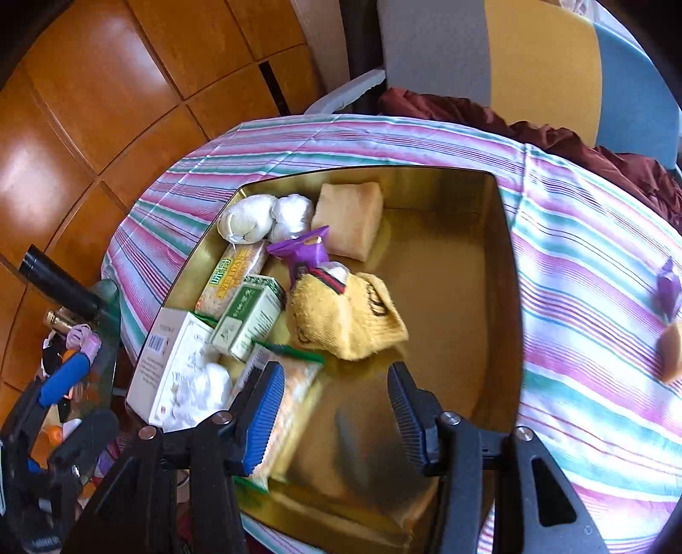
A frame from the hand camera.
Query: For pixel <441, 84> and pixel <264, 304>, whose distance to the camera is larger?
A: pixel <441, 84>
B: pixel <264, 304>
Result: A
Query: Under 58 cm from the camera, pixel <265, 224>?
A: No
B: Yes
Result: B
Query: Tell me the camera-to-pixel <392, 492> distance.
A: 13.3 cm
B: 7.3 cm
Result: A
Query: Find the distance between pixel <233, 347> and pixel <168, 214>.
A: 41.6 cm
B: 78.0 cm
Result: A
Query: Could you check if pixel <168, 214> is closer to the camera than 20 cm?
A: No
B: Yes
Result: A
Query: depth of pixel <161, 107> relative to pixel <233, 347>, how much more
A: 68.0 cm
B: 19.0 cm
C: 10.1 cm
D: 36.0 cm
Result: D
